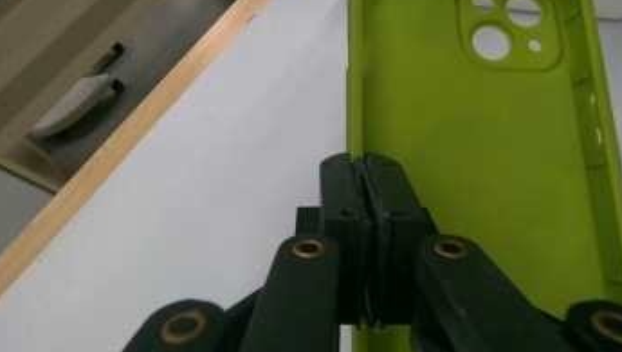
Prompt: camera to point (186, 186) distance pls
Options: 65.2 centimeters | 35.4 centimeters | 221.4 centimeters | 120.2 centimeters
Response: 35.4 centimeters

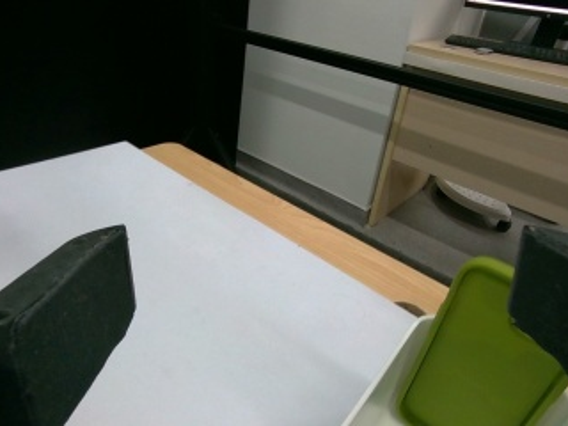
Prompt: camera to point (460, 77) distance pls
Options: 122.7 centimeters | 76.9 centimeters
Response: 122.7 centimeters

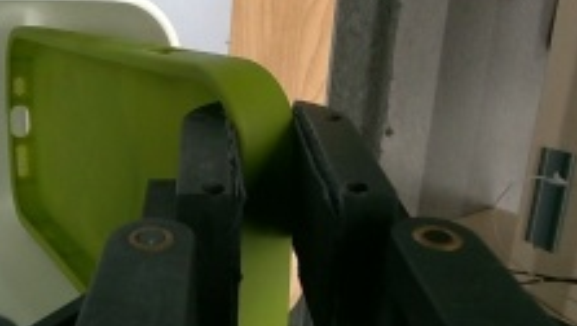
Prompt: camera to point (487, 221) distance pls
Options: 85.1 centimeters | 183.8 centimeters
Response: 183.8 centimeters

